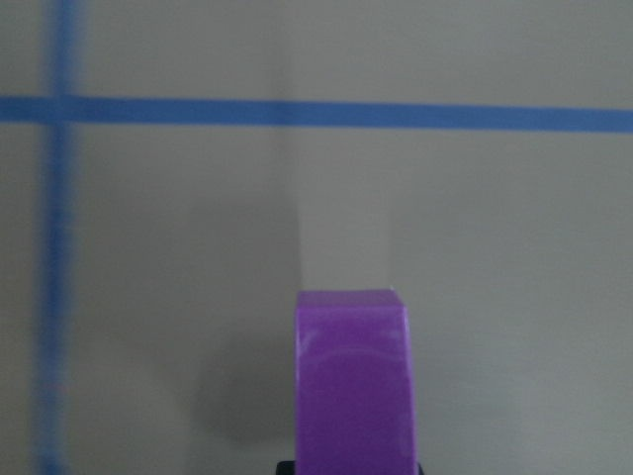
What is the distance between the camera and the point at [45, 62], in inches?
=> It's about 6.9 inches away.
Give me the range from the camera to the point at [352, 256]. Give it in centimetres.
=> That's 19.3 centimetres.
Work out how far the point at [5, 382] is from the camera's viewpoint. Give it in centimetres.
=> 18.3 centimetres.
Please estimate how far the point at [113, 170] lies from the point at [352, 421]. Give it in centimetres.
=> Roughly 13.1 centimetres.
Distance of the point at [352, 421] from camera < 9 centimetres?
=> no
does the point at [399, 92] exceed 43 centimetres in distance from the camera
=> no
